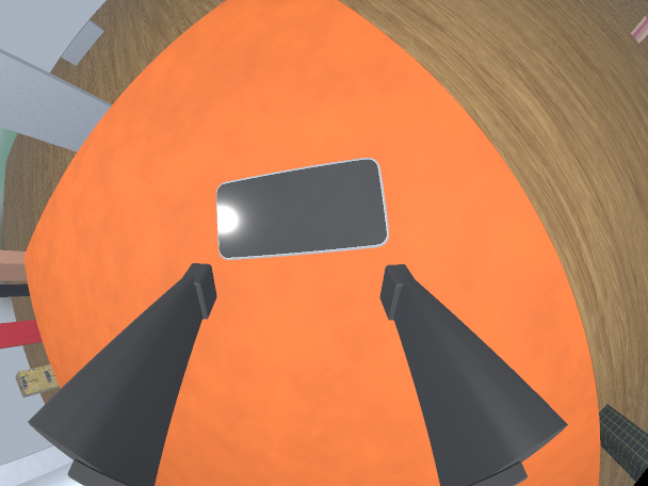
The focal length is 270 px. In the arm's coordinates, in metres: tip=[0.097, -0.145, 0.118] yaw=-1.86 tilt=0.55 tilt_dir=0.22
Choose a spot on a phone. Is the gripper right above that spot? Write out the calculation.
Phone: pixel (303, 211)
Where the gripper would land: (330, 268)
Offset right in the image: about -0.021 m
Offset up in the image: about 0.047 m
Image right, in the arm's axes = (cos(yaw), sin(yaw)) = (cos(-1.86), sin(-1.86)) = (-0.285, -0.958)
Image up, in the arm's axes = (-sin(yaw), cos(yaw)) = (0.958, -0.285)
Move = offset right * image right + offset up * image up = -0.021 * (-0.285, -0.958) + 0.047 * (0.958, -0.285) = (0.051, 0.007) m
Target = tip + move = (0.097, -0.145) + (0.051, 0.007) = (0.148, -0.138) m
Length of the move = sqrt(0.051^2 + 0.007^2) = 0.051 m
Lined up (within 0.02 m)? 0.051 >= 0.02, so no
